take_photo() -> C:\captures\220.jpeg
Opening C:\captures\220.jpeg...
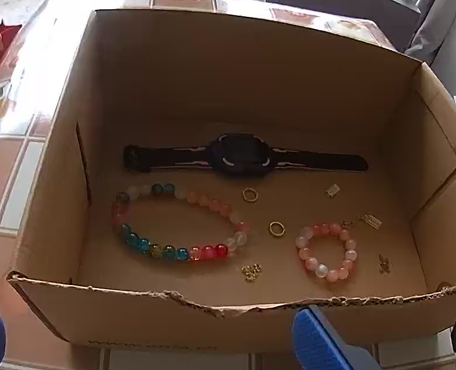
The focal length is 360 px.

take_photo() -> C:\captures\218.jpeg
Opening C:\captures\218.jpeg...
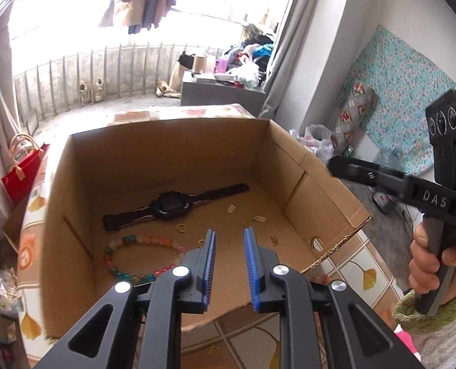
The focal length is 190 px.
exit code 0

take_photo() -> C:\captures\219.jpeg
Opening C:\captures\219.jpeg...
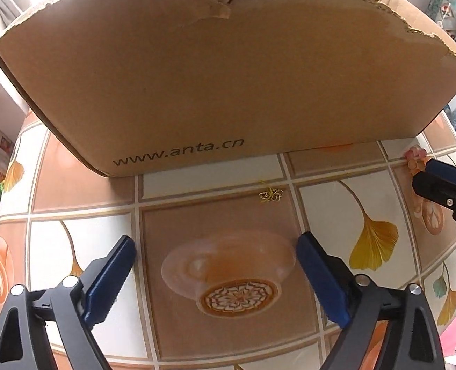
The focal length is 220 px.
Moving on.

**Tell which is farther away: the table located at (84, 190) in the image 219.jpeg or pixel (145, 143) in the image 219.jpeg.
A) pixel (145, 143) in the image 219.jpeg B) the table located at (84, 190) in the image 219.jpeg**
B

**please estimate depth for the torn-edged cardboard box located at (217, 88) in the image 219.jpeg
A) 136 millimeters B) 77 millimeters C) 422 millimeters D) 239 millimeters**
B

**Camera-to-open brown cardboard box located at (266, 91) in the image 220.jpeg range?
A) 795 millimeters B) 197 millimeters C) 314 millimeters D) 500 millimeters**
C

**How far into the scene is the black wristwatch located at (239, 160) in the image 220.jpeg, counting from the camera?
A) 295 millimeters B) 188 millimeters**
A

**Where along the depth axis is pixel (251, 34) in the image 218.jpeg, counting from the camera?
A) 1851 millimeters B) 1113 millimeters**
A

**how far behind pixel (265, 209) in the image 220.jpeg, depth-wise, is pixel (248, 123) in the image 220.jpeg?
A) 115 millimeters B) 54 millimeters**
B

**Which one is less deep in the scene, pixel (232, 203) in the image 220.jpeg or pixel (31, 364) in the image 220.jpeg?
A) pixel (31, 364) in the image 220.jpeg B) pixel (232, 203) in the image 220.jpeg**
A

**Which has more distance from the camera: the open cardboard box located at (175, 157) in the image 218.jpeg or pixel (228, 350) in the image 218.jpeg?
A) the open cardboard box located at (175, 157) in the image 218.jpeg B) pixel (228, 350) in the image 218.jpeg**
A

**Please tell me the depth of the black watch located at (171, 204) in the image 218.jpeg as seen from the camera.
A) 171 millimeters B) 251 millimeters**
B

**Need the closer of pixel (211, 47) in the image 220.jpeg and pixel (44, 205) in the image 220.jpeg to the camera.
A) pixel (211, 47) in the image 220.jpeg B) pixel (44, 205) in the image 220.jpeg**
B

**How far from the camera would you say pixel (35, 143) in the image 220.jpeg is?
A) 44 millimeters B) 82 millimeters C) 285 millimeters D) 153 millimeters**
C

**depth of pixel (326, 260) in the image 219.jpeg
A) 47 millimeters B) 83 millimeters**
B

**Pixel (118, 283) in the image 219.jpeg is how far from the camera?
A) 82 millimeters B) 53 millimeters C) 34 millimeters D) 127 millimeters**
A

